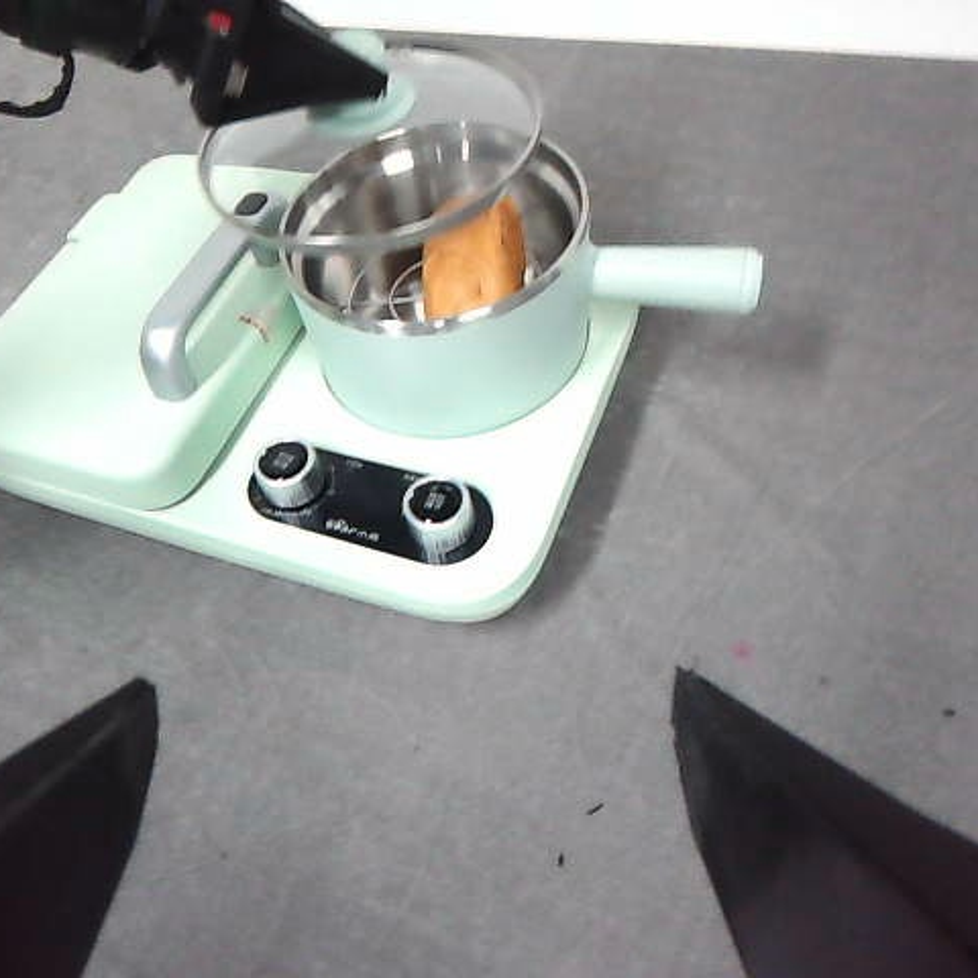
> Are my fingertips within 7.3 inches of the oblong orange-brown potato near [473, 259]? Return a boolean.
false
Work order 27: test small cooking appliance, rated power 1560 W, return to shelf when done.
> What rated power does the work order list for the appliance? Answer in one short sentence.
The rated power listed is 1560 W.
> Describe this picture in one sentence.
A black robot gripper holds a clear lid by its knob over a pale green pot with an orange-brown item inside, which sits on a pale green countertop cooking appliance on a grey surface.
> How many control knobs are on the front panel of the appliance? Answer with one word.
Two
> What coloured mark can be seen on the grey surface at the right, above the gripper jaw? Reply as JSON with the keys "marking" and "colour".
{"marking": "small spot", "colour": "pink"}
